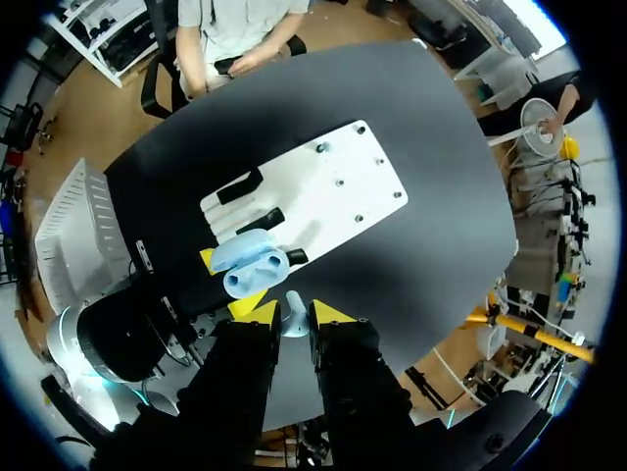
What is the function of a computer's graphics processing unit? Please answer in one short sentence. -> It performs many calculations in parallel, chiefly to render images and video.
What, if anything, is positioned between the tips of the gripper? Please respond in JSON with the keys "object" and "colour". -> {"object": "small item resembling an earbud", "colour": "pale blue"}
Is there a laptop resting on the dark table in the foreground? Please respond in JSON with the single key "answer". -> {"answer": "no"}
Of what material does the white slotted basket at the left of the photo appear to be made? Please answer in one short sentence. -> The basket appears to be made of plastic.
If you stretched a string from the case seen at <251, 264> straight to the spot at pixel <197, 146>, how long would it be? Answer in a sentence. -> The distance is about 0.264 m.
